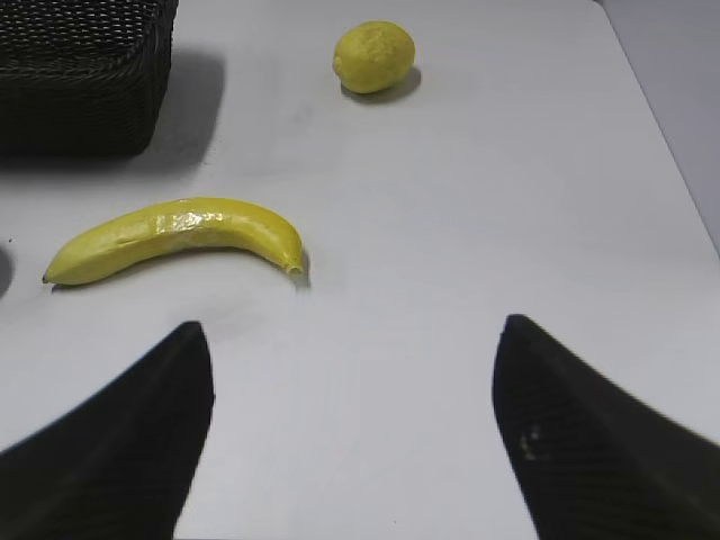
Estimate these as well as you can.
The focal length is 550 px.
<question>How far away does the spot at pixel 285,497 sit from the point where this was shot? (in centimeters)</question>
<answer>32.4 cm</answer>
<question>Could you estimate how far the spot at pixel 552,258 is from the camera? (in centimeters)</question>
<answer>42.5 cm</answer>
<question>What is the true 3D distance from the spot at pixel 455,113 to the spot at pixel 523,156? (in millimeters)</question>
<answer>90 mm</answer>
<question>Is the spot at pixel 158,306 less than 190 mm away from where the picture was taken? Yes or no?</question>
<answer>No</answer>
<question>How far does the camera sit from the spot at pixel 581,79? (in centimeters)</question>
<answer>58.1 cm</answer>
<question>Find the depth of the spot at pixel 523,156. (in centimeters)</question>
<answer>50.3 cm</answer>
